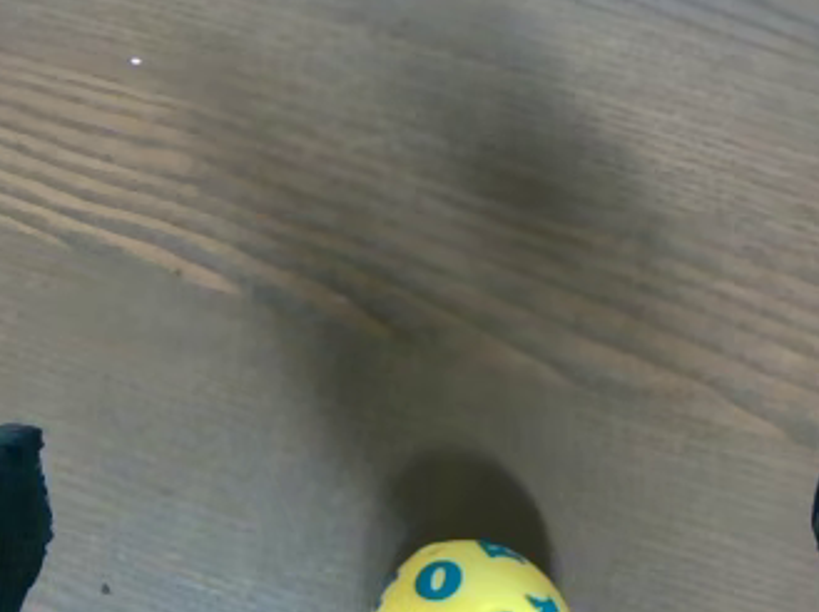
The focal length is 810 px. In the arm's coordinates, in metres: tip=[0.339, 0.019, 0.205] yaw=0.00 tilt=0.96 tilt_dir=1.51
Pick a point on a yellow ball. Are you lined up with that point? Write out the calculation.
Yellow ball: pixel (469, 585)
Where the gripper would land if lowered vertically: (363, 571)
Error right in the image ≈ 0.030 m
Error up in the image ≈ -0.006 m
Image right, in the arm's axes = (cos(yaw), sin(yaw)) = (cos(0.00), sin(0.00)) = (1.000, 0.000)
Image up, in the arm's axes = (-sin(yaw), cos(yaw)) = (0.000, 1.000)
Move = error right × image right + error up × image up = 0.030 × (1.000, 0.000) + (-0.006) × (0.000, 1.000) = (0.030, -0.006) m
Goal = tip + move = (0.339, 0.019) + (0.030, -0.006) = (0.369, 0.013) m
Distance to move = √(0.030² + (-0.006)²) = 0.031 m
Lined up (within 0.02 m)? 0.031 ≥ 0.02, so no
